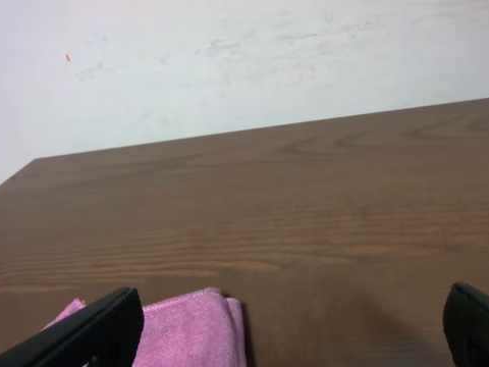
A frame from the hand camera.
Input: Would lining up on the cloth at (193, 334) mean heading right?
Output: Nope
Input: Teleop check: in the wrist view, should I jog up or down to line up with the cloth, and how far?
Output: 13.6 cm down
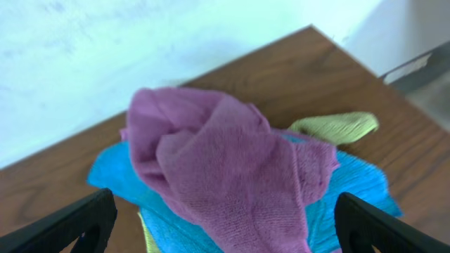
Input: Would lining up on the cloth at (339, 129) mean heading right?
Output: Yep
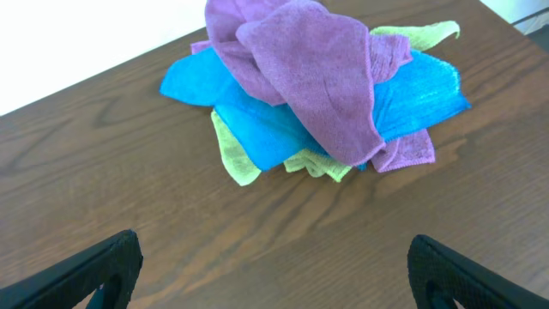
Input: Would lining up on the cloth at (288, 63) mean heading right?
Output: Yep
